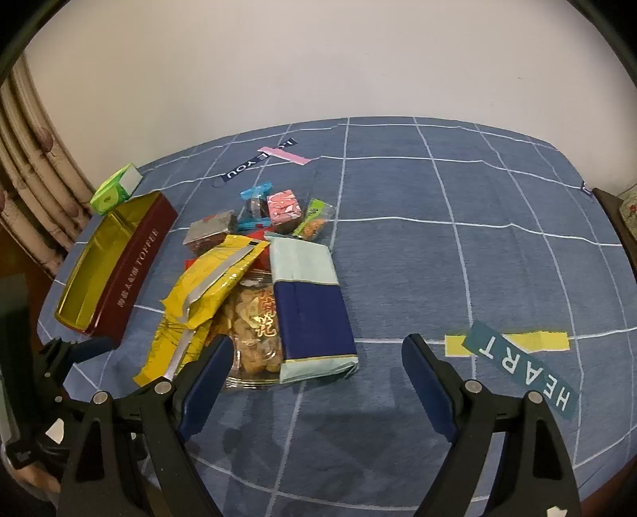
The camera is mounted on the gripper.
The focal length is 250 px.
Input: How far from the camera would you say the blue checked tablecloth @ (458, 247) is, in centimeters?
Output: ~20.7 cm.
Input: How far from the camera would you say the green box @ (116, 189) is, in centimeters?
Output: ~42.4 cm.
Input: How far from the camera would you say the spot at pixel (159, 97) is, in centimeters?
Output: ~40.1 cm.
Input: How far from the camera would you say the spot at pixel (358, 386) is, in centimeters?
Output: ~15.9 cm.
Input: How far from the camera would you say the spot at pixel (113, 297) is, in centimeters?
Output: ~21.8 cm.
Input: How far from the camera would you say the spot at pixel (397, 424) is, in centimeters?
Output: ~13.7 cm.
